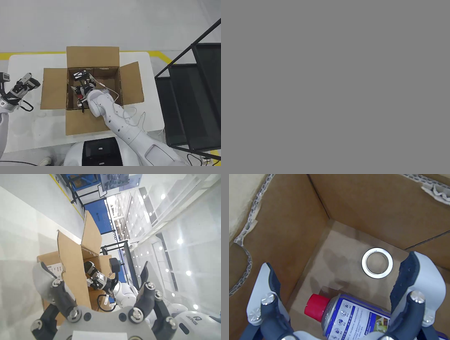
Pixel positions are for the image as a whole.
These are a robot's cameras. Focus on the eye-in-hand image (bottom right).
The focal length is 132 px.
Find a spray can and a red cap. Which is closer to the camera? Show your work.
Spray can: at (348, 317), depth ≈ 15.9 cm
Red cap: at (316, 303), depth ≈ 18.2 cm
Compare the depths: 15.9 < 18.2
Closer to the camera: spray can
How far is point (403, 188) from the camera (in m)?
0.091
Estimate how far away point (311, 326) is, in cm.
22.4
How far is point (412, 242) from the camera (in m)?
0.176
